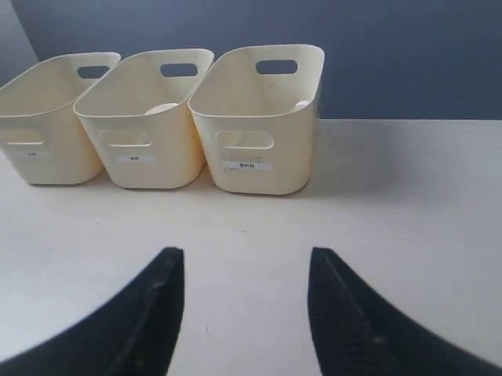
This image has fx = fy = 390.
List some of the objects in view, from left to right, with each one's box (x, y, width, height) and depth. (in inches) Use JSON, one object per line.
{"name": "cream plastic storage bin", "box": [0, 52, 121, 133], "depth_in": 23.3}
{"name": "cream plastic storage bin", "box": [74, 49, 139, 140], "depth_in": 20.7}
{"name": "white object", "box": [145, 103, 33, 12], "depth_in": 30.5}
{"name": "cream plastic storage bin", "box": [189, 45, 135, 149], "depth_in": 29.1}

